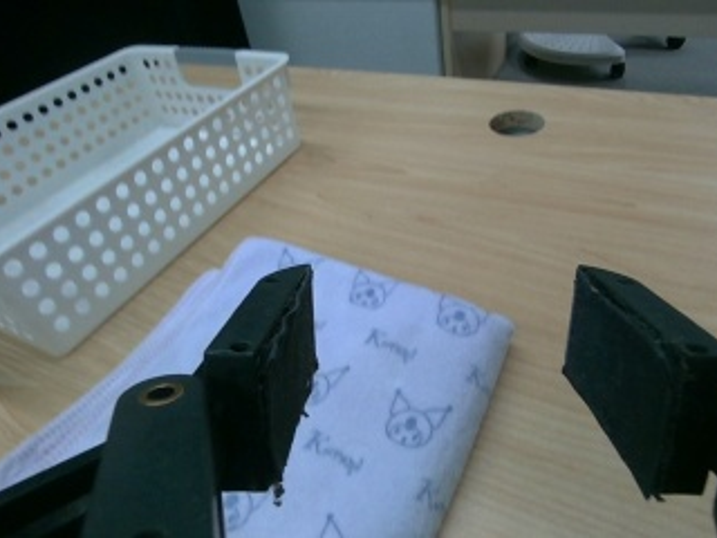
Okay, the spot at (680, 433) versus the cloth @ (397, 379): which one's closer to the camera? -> the spot at (680, 433)
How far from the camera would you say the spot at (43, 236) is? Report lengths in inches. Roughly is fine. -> 11 inches, roughly.
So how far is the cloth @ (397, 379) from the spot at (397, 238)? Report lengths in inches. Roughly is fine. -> I get 5 inches.
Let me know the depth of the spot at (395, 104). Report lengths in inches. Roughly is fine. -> Roughly 20 inches.
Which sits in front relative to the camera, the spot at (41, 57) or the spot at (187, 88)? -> Going with the spot at (187, 88).
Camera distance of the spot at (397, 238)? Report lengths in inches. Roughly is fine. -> Close to 13 inches.
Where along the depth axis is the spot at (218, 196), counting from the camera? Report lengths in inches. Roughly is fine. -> It's 15 inches away.
